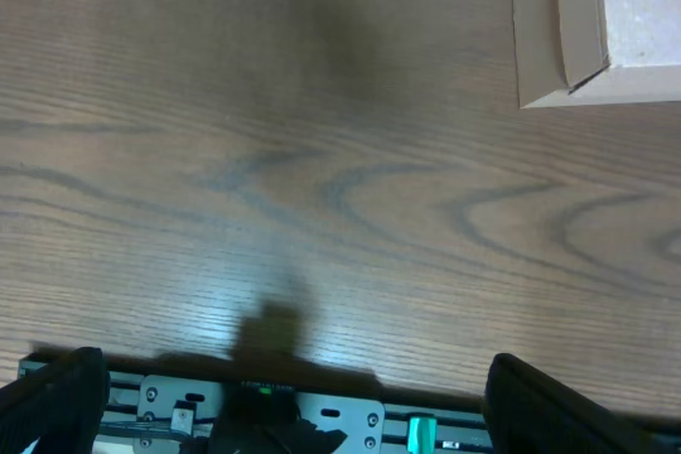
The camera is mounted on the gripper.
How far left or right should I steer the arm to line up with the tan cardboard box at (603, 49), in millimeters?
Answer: 202 millimeters to the right
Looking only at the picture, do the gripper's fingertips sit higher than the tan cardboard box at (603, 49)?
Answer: no
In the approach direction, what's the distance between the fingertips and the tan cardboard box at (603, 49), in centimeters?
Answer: 22 centimeters
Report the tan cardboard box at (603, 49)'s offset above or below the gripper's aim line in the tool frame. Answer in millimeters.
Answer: 60 millimeters up
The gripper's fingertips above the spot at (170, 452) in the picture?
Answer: yes
